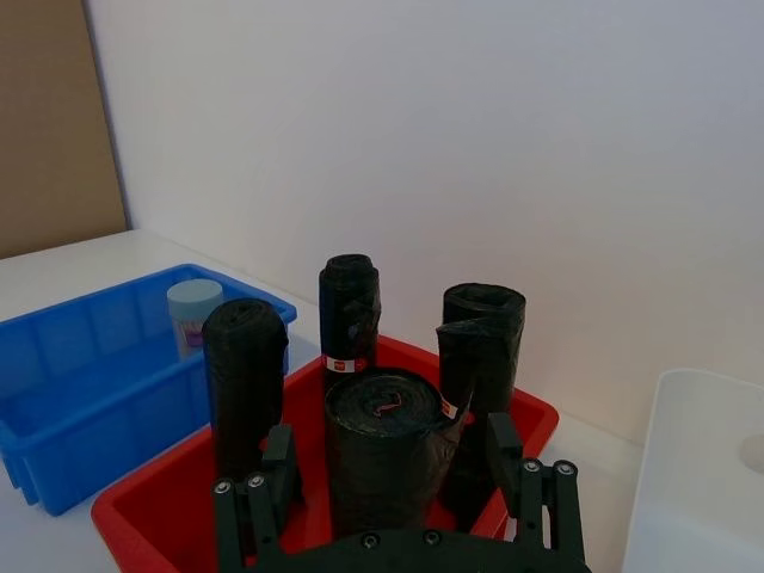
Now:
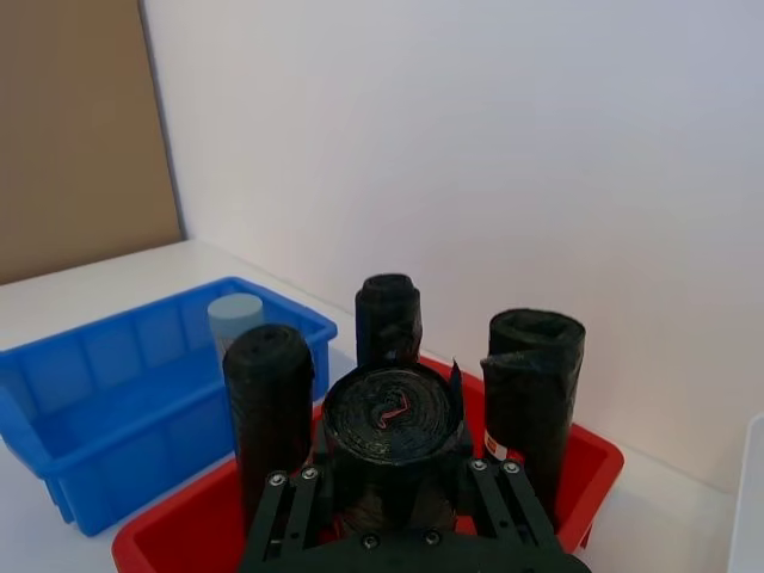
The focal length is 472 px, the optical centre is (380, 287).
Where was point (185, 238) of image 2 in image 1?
[131, 227]
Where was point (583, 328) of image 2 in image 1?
[523, 299]
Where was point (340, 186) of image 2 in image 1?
[296, 175]
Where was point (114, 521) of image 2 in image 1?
[80, 499]
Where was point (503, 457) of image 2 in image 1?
[455, 416]
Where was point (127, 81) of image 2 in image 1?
[67, 63]
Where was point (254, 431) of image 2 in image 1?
[232, 396]
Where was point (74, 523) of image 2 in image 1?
[38, 504]
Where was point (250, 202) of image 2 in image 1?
[201, 190]
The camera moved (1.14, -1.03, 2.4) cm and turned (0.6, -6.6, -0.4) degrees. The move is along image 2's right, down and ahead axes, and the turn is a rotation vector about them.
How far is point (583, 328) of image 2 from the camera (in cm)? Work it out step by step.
Match in image 1: (523, 299)
Lens distortion: small
Without the rotation = (523, 299) rotated by (-0.6, 6.6, 0.4) degrees = (585, 306)
Parallax in y = 306 - 328 = -22 px
Pixels from centre = 306 - 287 = 19 px
Depth = (focal length * move down - pixels from centre * move ahead) / parallax = (472 * (-1.03) - 19 * 2.4) / (-22) = (-486.16 - 45.6) / (-22) = -531.76 / (-22) = 24.2 cm
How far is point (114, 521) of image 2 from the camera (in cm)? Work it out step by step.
Match in image 1: (80, 499)
Lens distortion: small
Without the rotation = (80, 499) rotated by (-0.6, 6.6, 0.4) degrees = (149, 490)
Parallax in x = 149 - 114 = 35 px
Pixels from centre = 149 - 380 = -231 px
Depth = (focal length * move right - pixels from centre * move ahead) / parallax = (472 * 1.14 - (-231) * 2.4) / 35 = (538.08 - (-554.4)) / 35 = 1092.48 / 35 = 31.2 cm
